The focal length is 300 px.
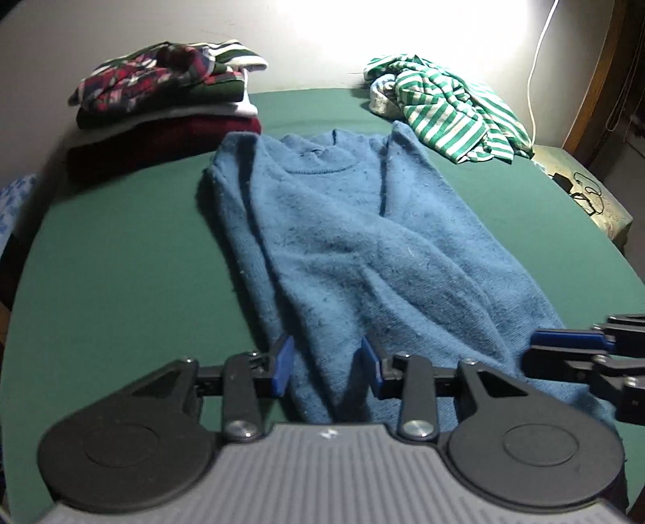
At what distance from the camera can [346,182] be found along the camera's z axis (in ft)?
1.012

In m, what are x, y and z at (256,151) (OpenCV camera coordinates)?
(-0.070, -0.108, 0.258)

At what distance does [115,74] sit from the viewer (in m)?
0.225

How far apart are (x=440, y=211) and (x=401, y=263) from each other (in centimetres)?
9.6

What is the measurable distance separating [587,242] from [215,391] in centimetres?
47.9

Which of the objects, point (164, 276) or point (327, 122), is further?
point (327, 122)

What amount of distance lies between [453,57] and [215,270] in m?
0.755

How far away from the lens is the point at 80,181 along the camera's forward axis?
0.887ft

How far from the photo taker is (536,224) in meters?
0.322

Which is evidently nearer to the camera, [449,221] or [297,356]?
[297,356]

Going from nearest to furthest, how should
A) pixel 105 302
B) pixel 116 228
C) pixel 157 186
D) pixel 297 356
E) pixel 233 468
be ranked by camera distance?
pixel 233 468
pixel 297 356
pixel 105 302
pixel 116 228
pixel 157 186

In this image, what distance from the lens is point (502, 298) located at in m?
0.203

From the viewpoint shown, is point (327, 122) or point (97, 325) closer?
point (97, 325)

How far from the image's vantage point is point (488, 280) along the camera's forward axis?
21.3cm

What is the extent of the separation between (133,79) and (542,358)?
48.1cm

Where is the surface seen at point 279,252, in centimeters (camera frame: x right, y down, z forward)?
(-3.6, -1.1, 20.6)

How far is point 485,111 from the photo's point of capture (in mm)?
441

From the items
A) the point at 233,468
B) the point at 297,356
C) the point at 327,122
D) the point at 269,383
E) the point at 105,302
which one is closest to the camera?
the point at 233,468

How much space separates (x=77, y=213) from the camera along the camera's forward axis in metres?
0.247

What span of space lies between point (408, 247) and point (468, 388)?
0.134 metres

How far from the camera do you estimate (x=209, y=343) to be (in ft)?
0.602

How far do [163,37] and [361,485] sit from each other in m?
0.607

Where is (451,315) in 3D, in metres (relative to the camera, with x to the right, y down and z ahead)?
(0.075, 0.030, 0.178)
